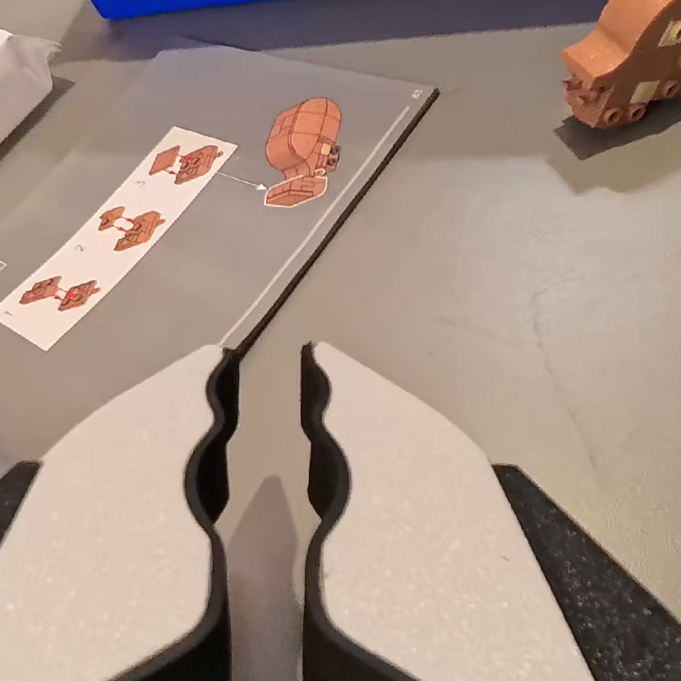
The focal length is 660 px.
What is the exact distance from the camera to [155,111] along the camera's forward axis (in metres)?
0.271

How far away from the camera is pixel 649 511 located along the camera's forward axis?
0.153 meters

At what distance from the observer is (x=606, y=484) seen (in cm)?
15.9

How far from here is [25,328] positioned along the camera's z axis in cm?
21.5

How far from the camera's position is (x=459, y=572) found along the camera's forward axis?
77mm

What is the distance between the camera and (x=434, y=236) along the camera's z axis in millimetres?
209

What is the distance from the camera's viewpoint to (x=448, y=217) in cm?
21.2

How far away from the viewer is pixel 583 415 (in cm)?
16.9
